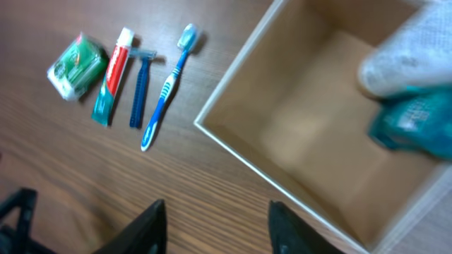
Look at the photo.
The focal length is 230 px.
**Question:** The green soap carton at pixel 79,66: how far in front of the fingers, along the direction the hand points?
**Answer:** ~26.7 cm

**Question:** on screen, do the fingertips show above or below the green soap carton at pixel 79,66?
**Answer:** below

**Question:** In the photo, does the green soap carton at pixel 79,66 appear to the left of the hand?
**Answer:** yep

